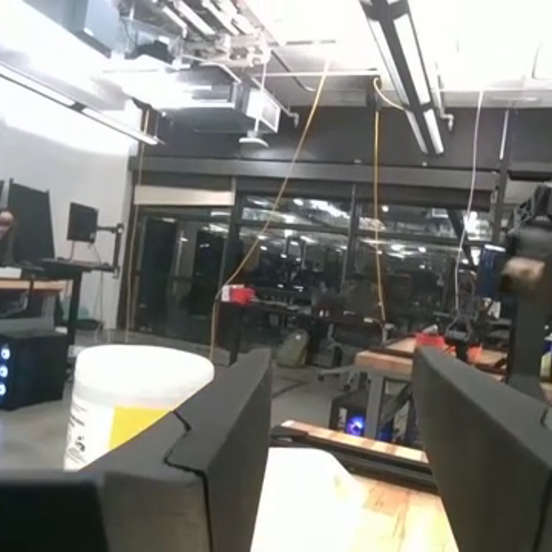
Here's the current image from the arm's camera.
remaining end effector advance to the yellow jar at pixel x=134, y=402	205 millimeters.
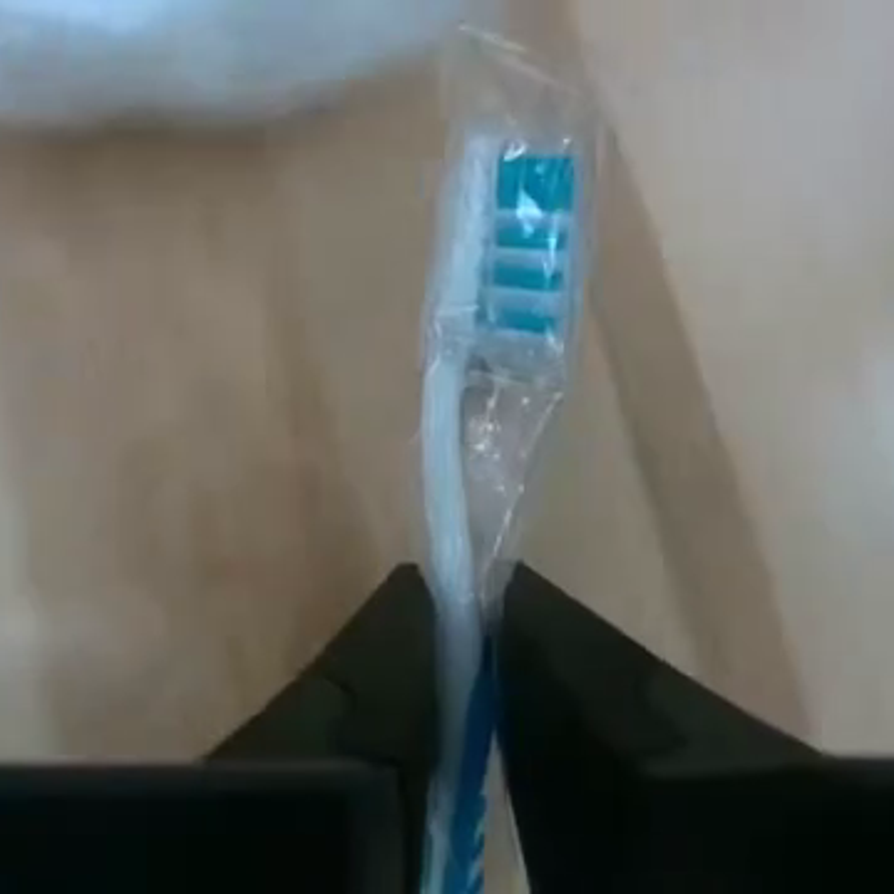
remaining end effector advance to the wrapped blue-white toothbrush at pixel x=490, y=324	18 millimeters.
